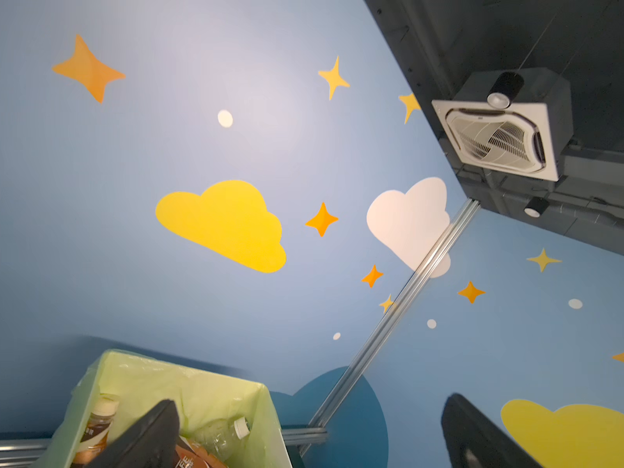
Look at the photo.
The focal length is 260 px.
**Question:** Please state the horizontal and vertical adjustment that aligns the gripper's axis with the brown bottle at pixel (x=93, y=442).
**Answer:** 0.280 m left, 0.276 m down

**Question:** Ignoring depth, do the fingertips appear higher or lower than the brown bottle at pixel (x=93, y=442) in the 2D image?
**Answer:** higher

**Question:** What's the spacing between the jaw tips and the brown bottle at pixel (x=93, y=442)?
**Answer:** 0.417 m

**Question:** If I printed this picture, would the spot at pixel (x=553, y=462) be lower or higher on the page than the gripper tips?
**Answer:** lower

